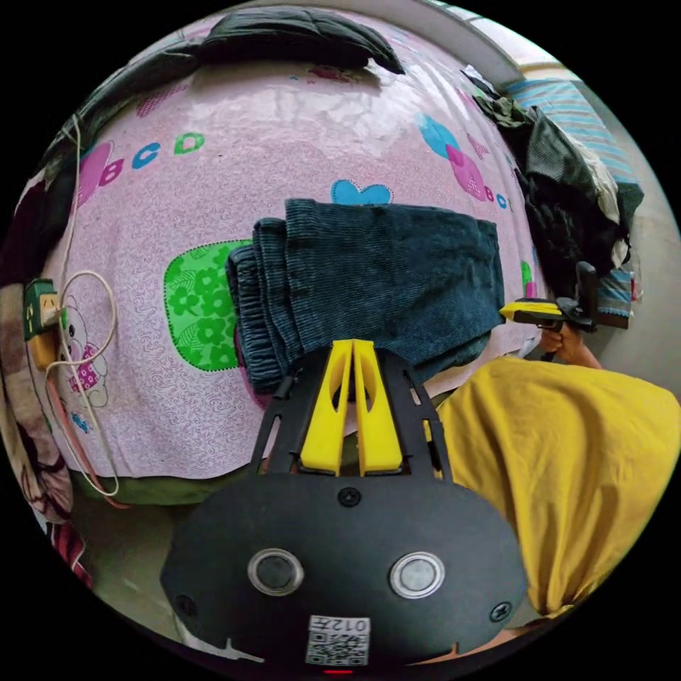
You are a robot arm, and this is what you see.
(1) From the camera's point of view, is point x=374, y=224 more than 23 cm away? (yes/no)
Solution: No
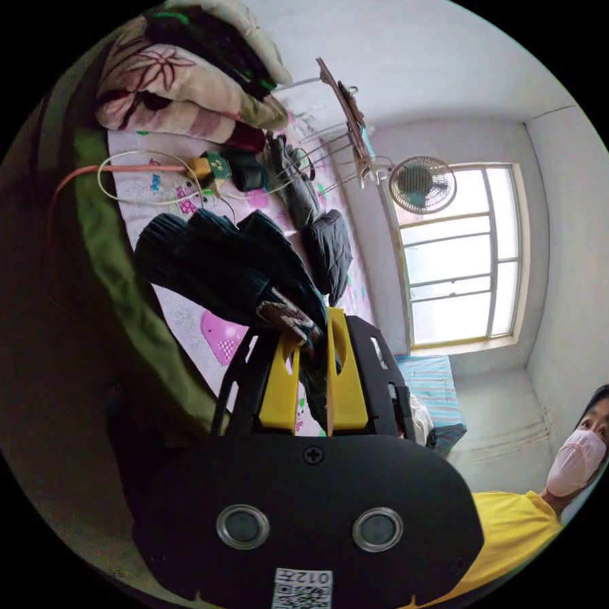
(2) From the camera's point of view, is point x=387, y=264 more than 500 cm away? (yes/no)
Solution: No
